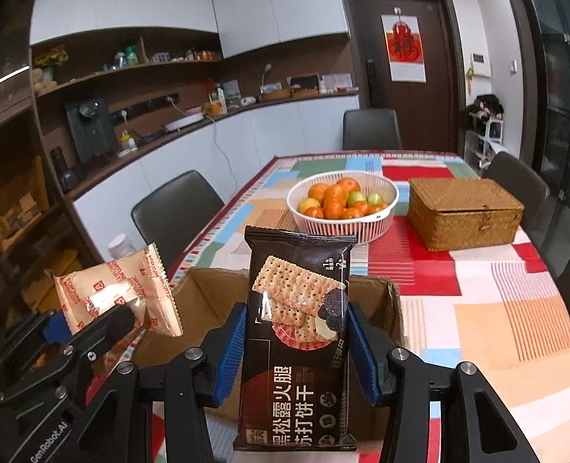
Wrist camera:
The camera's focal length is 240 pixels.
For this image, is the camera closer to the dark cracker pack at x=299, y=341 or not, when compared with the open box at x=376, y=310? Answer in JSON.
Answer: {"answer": true}
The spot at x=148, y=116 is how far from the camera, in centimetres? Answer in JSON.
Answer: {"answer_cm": 136.8}
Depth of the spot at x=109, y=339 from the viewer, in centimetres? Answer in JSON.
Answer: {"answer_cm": 9.5}
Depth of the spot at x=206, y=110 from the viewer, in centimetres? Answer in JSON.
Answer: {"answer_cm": 160.3}
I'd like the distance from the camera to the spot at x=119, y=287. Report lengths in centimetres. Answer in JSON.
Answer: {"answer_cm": 12.4}
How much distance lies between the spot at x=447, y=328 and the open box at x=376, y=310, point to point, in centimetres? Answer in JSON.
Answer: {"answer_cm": 16.8}
